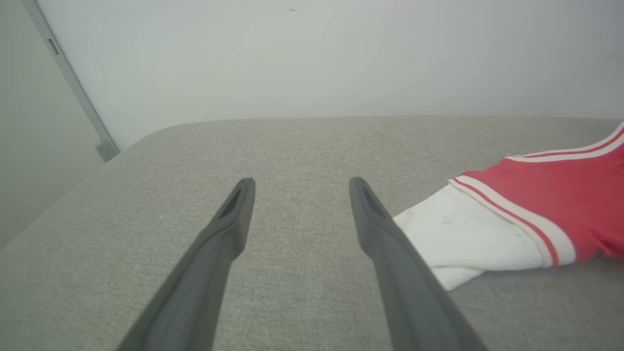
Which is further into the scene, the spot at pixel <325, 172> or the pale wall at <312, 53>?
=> The pale wall at <312, 53> lies farther out.
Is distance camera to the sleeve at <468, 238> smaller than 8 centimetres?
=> No.
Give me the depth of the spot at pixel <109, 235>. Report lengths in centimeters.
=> 22.6 centimetres, roughly.
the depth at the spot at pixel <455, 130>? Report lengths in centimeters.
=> Approximately 34.2 centimetres.
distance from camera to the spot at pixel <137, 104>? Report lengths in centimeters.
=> Somewhere near 65.2 centimetres.
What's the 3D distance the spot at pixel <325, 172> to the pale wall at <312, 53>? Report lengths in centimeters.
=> roughly 35.9 centimetres
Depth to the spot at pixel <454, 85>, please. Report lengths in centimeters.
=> It's roughly 52.3 centimetres from the lens.
